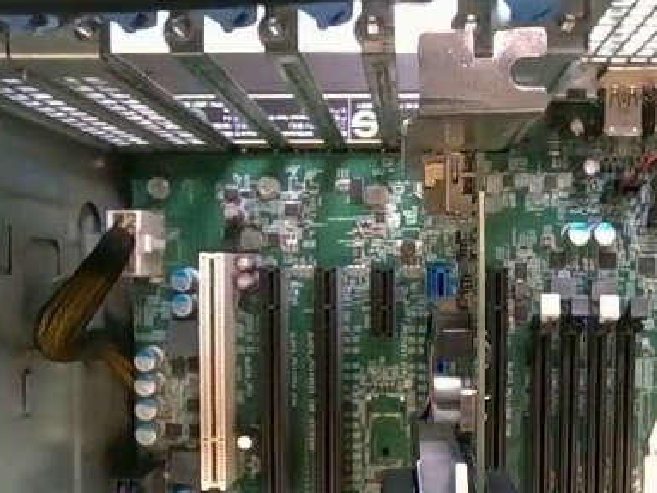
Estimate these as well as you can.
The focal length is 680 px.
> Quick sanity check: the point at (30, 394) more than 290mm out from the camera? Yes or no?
no
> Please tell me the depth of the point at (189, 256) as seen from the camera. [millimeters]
262mm
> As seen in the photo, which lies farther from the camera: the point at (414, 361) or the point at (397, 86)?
the point at (414, 361)
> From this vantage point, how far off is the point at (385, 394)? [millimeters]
250mm
